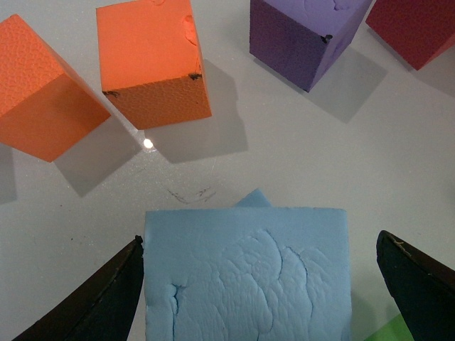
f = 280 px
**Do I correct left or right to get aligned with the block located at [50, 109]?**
left

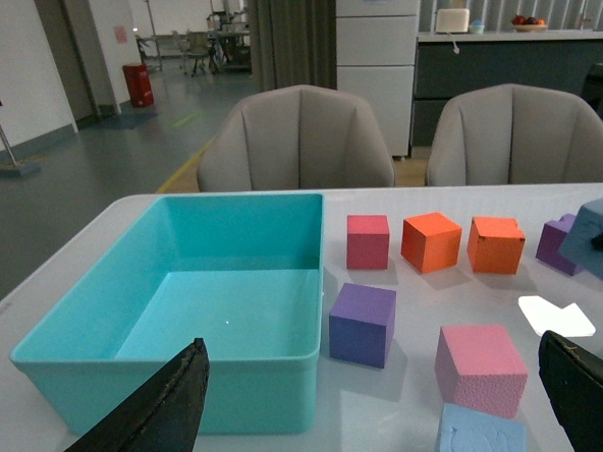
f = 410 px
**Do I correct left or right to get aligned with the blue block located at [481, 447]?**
right

